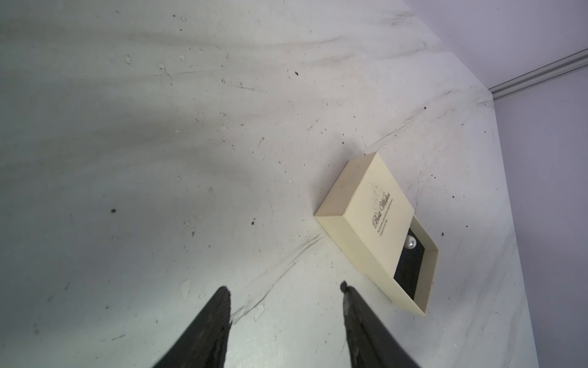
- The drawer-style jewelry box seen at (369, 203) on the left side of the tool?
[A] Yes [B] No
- [B]
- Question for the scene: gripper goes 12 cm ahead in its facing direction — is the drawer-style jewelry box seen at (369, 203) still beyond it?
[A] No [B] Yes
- [A]
